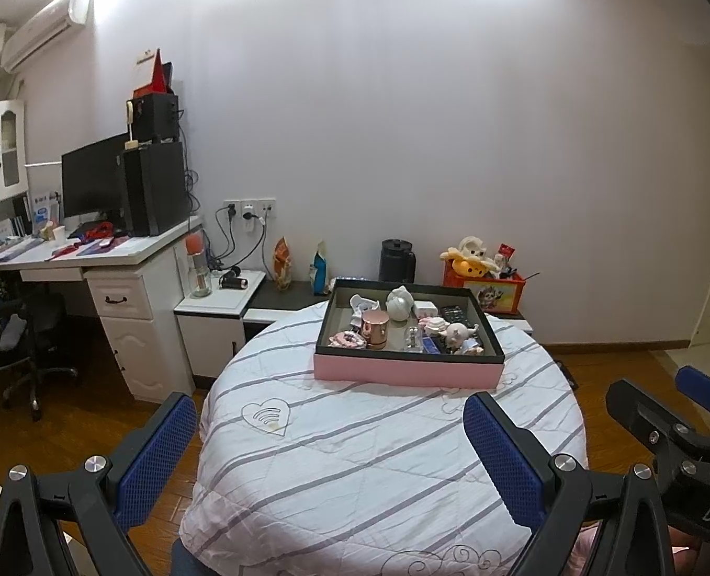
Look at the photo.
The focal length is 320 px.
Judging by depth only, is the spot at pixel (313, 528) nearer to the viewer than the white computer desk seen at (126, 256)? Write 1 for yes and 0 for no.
1
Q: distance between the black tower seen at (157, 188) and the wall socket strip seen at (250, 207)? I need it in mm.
approx. 437 millimeters
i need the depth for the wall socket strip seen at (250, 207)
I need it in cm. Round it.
approx. 137 centimeters
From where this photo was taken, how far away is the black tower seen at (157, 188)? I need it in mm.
approx. 1057 millimeters
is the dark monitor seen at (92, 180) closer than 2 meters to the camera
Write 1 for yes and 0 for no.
1
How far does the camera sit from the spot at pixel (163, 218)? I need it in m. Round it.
approx. 1.11 meters
